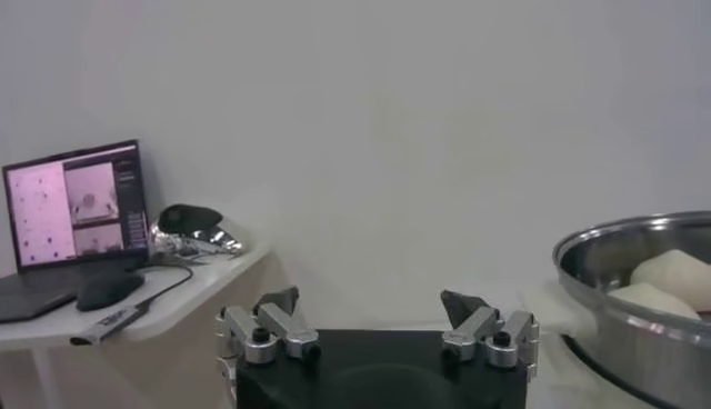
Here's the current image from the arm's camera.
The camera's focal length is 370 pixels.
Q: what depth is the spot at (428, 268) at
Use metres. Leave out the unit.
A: 0.716
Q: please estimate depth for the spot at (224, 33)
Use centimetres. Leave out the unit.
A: 69.9
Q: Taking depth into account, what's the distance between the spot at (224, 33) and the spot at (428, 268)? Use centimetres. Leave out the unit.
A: 60.0
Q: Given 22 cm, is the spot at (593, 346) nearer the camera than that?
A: No
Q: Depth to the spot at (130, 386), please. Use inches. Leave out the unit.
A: 34.0
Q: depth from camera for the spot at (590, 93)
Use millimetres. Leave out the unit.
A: 620
